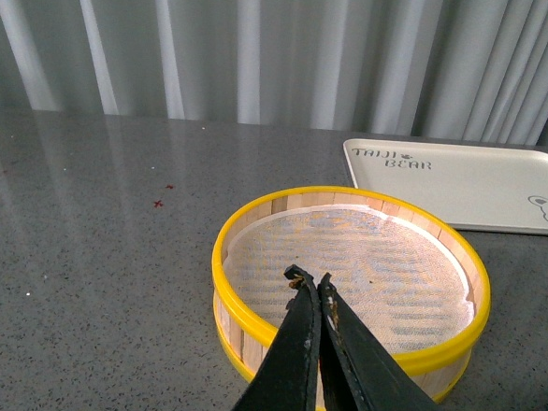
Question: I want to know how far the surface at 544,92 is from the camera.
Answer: 67.5 cm

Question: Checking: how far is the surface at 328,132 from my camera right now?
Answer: 74.1 cm

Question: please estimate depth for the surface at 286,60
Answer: 71.4 cm

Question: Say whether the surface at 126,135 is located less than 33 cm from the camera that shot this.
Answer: no

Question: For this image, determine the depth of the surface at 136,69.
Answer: 73.9 cm

